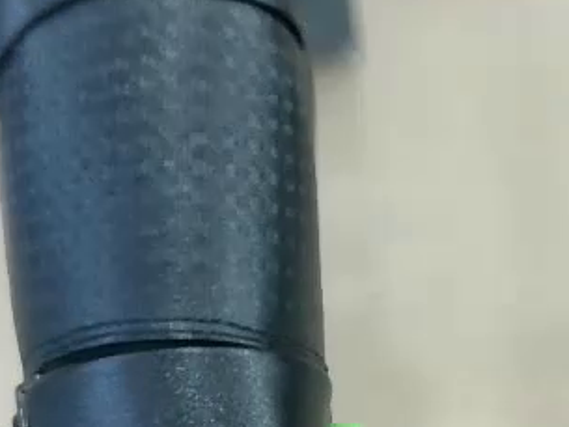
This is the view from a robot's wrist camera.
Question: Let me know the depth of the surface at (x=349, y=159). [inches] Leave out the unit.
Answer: 18.1

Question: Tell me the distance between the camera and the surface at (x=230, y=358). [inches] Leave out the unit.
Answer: 4.3

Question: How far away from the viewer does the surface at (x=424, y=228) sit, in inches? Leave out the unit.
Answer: 18.0

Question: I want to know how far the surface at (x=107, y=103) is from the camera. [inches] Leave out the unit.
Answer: 4.6

